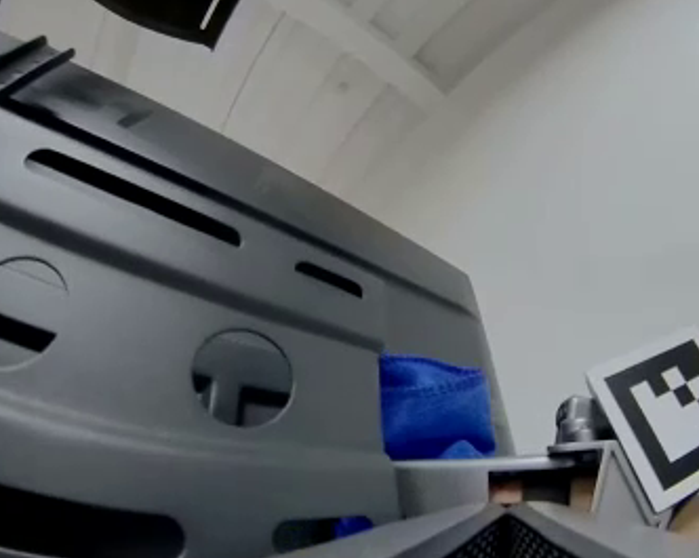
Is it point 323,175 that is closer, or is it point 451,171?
point 451,171

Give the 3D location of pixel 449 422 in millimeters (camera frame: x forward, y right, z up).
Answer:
(143, 47, -72)

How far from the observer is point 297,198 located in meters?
0.32

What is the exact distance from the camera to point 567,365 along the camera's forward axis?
0.41m

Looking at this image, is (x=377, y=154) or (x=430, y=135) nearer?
(x=430, y=135)

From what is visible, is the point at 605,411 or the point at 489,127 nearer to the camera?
the point at 605,411

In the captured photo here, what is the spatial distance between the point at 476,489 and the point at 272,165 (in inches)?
13.13

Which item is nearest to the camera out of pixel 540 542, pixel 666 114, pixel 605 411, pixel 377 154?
pixel 540 542

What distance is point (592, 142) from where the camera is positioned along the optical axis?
20.75 inches

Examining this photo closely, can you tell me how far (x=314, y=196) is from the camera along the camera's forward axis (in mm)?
346

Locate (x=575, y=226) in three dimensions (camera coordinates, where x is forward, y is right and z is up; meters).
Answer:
(0.495, 0.403, 0.120)

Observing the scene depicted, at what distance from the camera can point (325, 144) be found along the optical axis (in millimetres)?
1636

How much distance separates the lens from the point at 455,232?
810 millimetres

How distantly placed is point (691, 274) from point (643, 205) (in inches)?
6.28

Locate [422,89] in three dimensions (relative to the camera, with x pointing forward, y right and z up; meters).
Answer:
(1.239, 0.236, 0.775)

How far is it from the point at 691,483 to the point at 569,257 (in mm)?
526

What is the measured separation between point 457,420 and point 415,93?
55.11 inches

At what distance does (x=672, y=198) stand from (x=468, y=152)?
63.0cm

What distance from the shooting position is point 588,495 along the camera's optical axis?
3.08 inches

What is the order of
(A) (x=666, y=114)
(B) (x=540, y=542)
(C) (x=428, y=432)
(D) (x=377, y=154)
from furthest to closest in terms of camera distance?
1. (D) (x=377, y=154)
2. (A) (x=666, y=114)
3. (C) (x=428, y=432)
4. (B) (x=540, y=542)

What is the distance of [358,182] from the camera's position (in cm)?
164.2

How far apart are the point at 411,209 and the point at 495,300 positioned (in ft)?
1.78

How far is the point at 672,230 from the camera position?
1.074 ft
